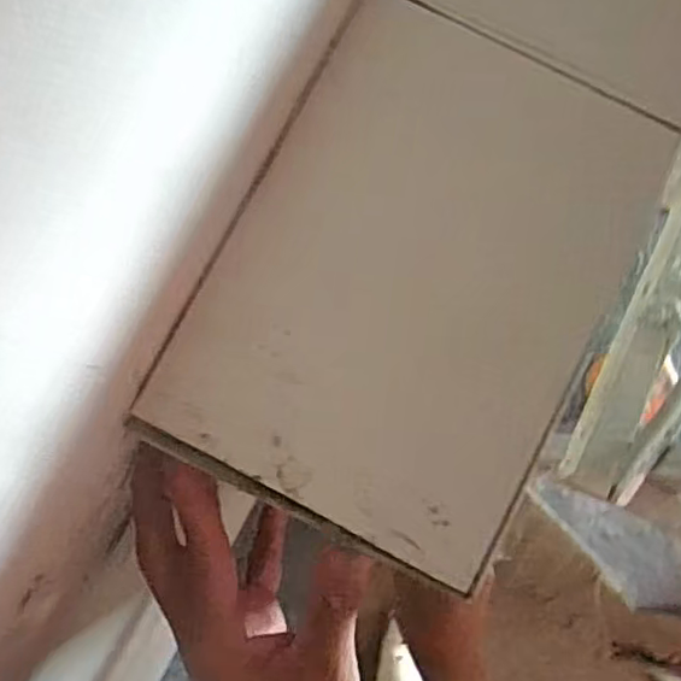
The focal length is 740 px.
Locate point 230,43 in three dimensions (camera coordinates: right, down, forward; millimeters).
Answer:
(-32, -87, 221)

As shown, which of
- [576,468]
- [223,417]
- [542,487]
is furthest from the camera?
[542,487]

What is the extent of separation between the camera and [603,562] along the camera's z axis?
1164 mm

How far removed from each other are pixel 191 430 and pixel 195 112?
4.67 inches

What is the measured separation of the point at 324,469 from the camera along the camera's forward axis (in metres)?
0.279

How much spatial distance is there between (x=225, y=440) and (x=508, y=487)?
0.353 feet

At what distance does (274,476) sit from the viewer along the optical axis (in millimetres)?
278

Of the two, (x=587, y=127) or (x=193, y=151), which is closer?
(x=193, y=151)

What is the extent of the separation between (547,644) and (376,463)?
40.93 inches

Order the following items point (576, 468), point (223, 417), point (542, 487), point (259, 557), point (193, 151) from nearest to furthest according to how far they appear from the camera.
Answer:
point (193, 151)
point (223, 417)
point (259, 557)
point (576, 468)
point (542, 487)

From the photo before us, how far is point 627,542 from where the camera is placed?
118.4 centimetres

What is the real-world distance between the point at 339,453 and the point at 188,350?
7.0 cm

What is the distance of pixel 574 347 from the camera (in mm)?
287

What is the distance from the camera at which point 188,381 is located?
0.282 meters

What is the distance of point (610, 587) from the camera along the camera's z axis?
1155 mm

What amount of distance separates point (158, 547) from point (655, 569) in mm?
1071

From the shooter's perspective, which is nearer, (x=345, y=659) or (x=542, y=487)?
(x=345, y=659)

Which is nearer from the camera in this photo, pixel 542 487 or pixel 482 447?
pixel 482 447

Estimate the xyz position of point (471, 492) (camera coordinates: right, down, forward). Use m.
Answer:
(0.049, 0.057, 0.278)

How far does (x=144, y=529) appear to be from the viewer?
1.039ft

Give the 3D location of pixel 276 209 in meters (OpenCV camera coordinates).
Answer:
(-0.025, -0.051, 0.290)

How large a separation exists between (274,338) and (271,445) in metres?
0.041

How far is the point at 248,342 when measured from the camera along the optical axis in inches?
11.22
